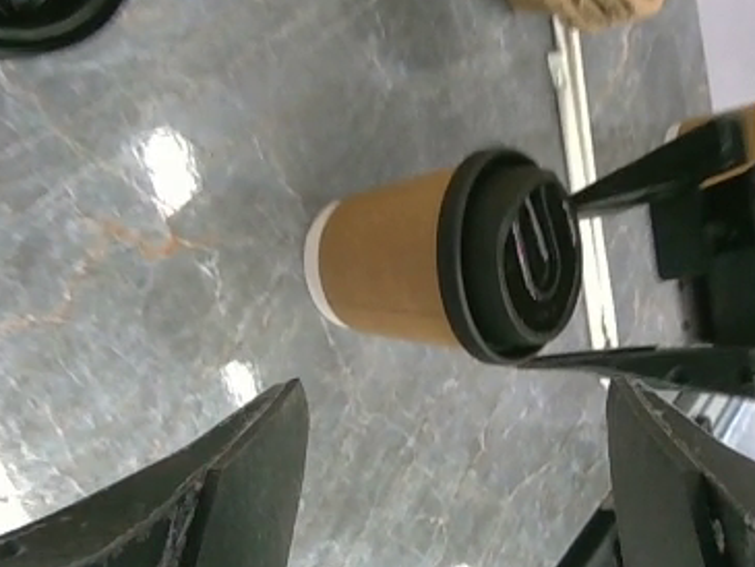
**Question:** Could you tell me the width of the cup at (458,255)?
(1) 76 millimetres
(2) 52 millimetres
**Answer:** 1

**Question:** What does the cup at (458,255) measure lengthwise?
(1) 64 millimetres
(2) 34 millimetres
(3) 227 millimetres
(4) 121 millimetres
**Answer:** 4

